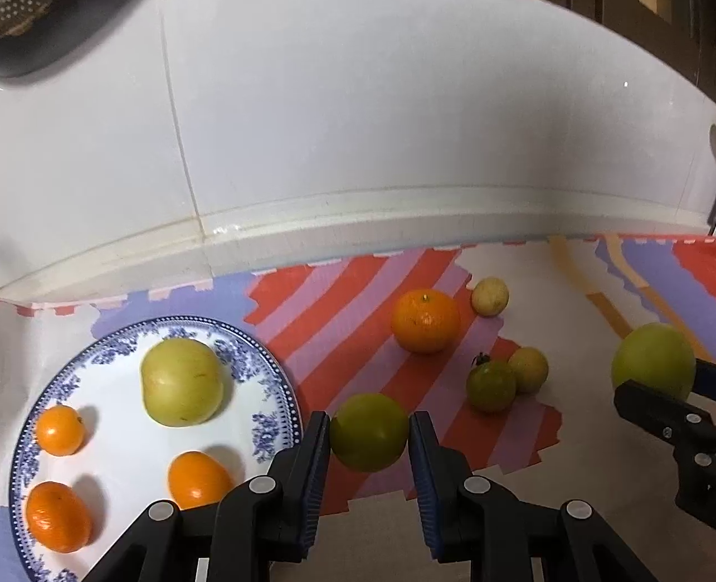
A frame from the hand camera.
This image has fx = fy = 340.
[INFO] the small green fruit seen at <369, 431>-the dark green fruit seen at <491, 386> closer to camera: The small green fruit
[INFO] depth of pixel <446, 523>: 2.5 inches
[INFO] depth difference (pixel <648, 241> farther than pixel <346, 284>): 2.0 inches
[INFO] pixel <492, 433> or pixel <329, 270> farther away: Pixel <329, 270>
